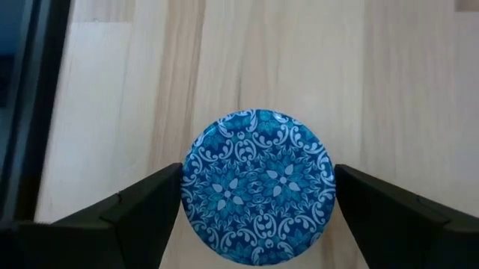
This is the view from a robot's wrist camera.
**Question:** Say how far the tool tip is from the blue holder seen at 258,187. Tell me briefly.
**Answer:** About 2.0 centimetres.

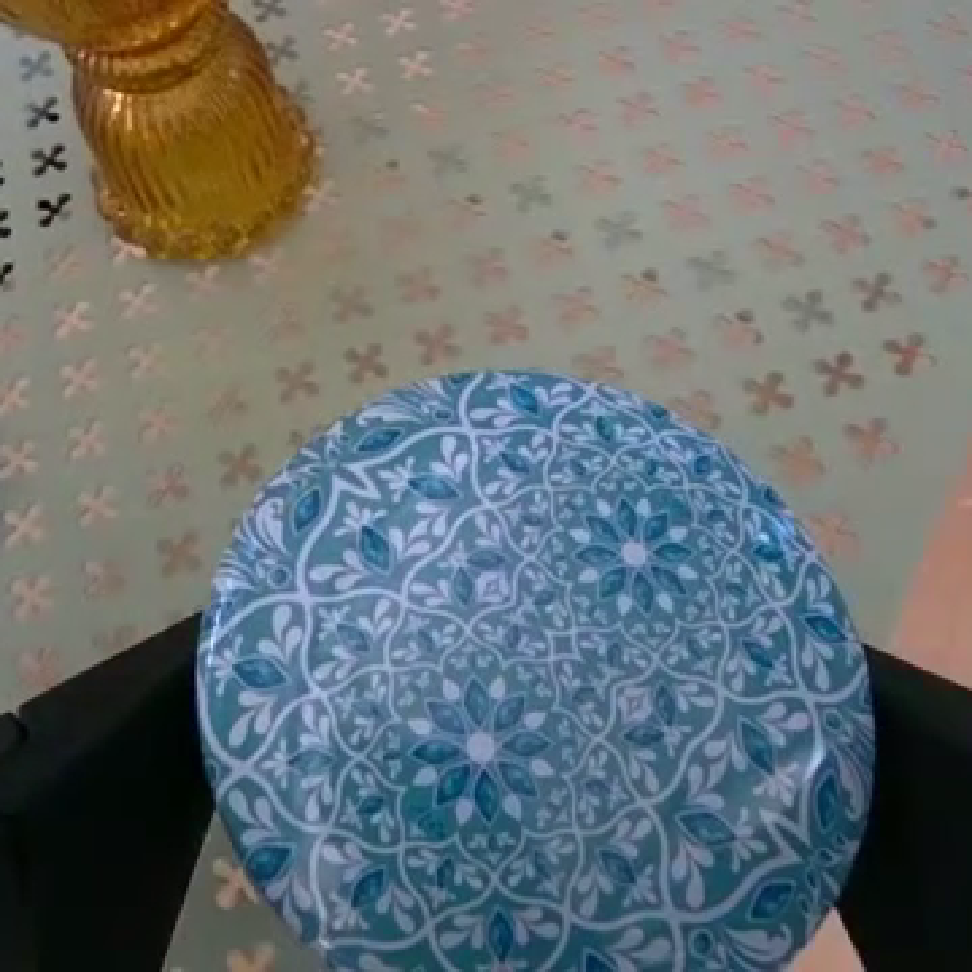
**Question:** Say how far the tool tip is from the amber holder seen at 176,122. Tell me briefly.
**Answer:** About 9.0 centimetres.

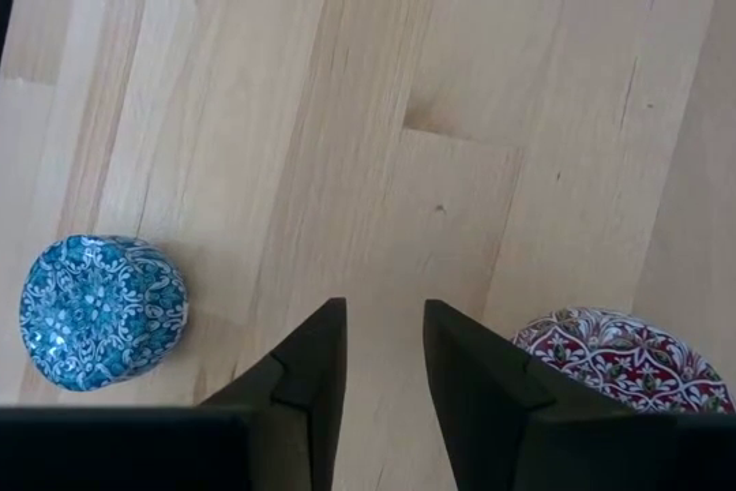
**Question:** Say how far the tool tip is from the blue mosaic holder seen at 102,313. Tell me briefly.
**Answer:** About 11.6 centimetres.

